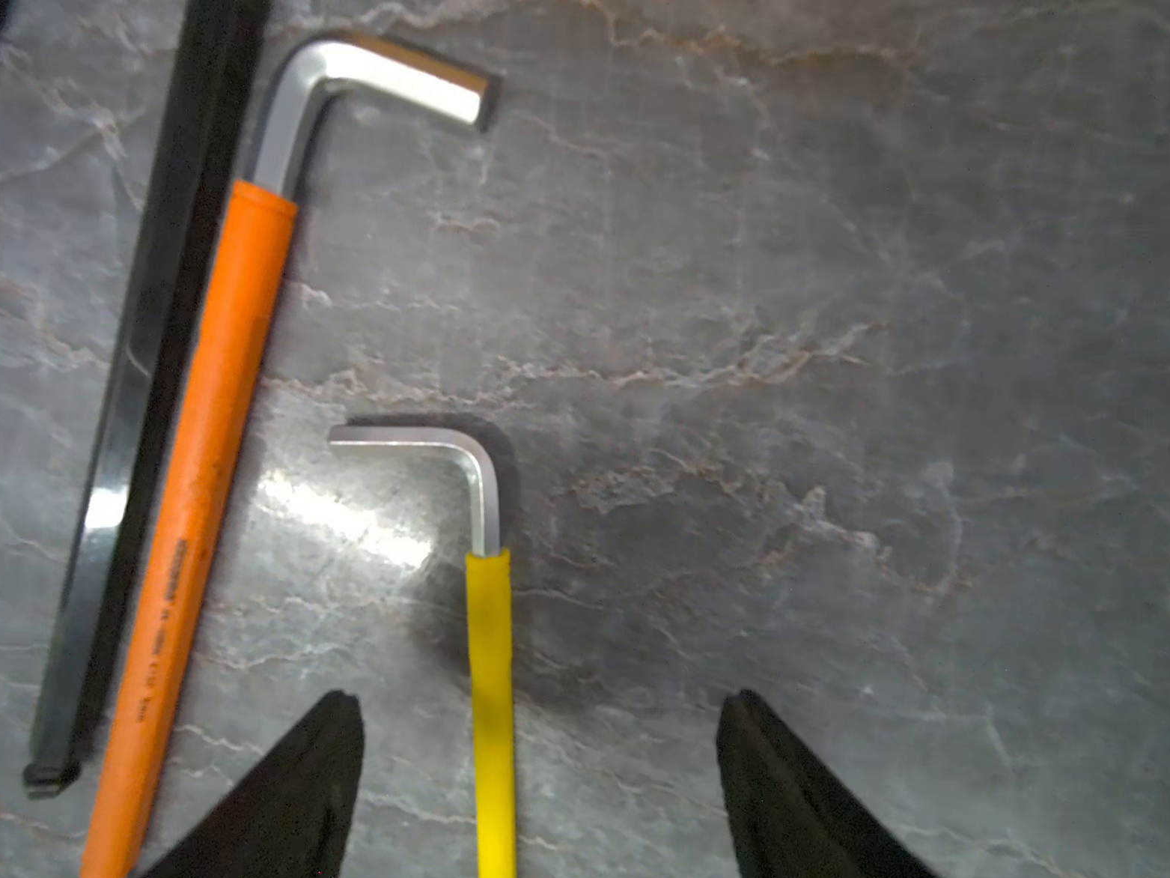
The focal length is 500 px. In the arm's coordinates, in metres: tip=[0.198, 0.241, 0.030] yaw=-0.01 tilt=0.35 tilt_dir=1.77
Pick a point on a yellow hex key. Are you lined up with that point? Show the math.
Yellow hex key: pixel (491, 661)
Spot straight below the gripper: (541, 669)
Gap right in the picture ≈ -0.011 m
Gap up in the picture ≈ 0.004 m
Picture right, in the arm's axes = (cos(yaw), sin(yaw)) = (cos(-0.01), sin(-0.01)) = (1.000, -0.010)
Picture up, in the arm's axes = (-sin(yaw), cos(yaw)) = (0.010, 1.000)
Move = gap right × picture right + gap up × picture up = -0.011 × (1.000, -0.010) + 0.004 × (0.010, 1.000) = (-0.011, 0.004) m
New position = tip + move = (0.198, 0.241) + (-0.011, 0.004) = (0.187, 0.245) m
Length of the move = √((-0.011)² + 0.004²) = 0.012 m
Lined up (within 0.02 m)? 0.012 < 0.02, so yes
